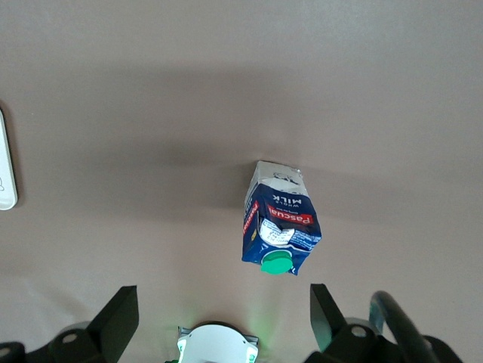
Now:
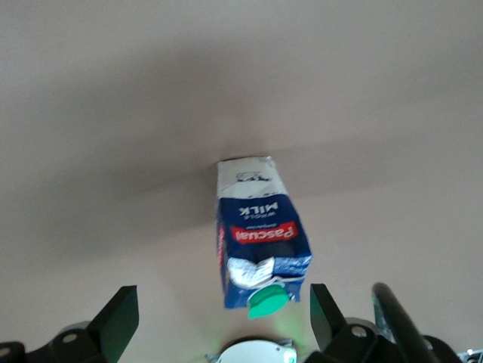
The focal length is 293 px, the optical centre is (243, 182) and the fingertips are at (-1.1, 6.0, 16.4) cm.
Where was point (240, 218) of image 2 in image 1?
[272, 200]
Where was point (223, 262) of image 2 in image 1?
[253, 226]
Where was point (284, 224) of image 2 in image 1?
[304, 214]
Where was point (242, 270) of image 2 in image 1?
[270, 230]
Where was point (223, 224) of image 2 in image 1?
[259, 200]
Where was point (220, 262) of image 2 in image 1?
[246, 228]
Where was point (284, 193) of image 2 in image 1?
[307, 196]
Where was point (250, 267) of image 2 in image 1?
[277, 230]
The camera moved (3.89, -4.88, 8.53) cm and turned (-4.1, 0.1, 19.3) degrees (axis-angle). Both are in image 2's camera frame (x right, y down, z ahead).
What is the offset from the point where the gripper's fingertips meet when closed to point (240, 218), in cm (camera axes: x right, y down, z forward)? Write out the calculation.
Match in image 1: (272, 200)
Lens distortion: small
Corrected for the turn = (272, 200) rotated by (4.1, -0.1, -19.3) degrees = (272, 169)
Parallax in y = 169 − 218 = -49 px
Pixels from centre = 169 − 182 = -13 px
Depth = (focal length × move down − pixels from centre × move ahead) ÷ parallax = (293 × (-4.88) − (-13) × 8.53) ÷ (-49) = (-1429.84 − (-110.89)) ÷ (-49) = -1318.95 ÷ (-49) = 26.9 cm
Right of the camera = (x − centre x) × depth ÷ focal length = (240 − 243) × 26.9 ÷ 293 = -0.3 cm
Down from the camera = (y − centre y) × depth ÷ focal length = (218 − 182) × 26.9 ÷ 293 = 3.3 cm
From the fingertips = (right, down, depth) − fingertips = (-0.3, 3.3, 26.9) − (-1.1, 6.0, 16.4) = (0.8, -2.7, 10.5) cm
Between the fingers? no
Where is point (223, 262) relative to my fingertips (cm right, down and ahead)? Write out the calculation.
Match in image 1: (253, 226)
Lens distortion: small
Corrected for the turn = (253, 226) rotated by (4.1, -0.1, -19.3) degrees = (263, 200)
Parallax in y = 200 − 262 = -62 px
Pixels from centre = 200 − 182 = 18 px
Depth = (focal length × move down − pixels from centre × move ahead) ÷ parallax = (293 × (-4.88) − 18 × 8.53) ÷ (-62) = (-1429.84 − 153.54) ÷ (-62) = -1583.38 ÷ (-62) = 25.5 cm
Right of the camera = (x − centre x) × depth ÷ focal length = (223 − 243) × 25.5 ÷ 293 = -1.7 cm
Down from the camera = (y − centre y) × depth ÷ focal length = (262 − 182) × 25.5 ÷ 293 = 7.0 cm
From the fingertips = (right, down, depth) − fingertips = (-1.7, 7.0, 25.5) − (-1.1, 6.0, 16.4) = (-0.6, 1.0, 9.1) cm
Between the fingers? no
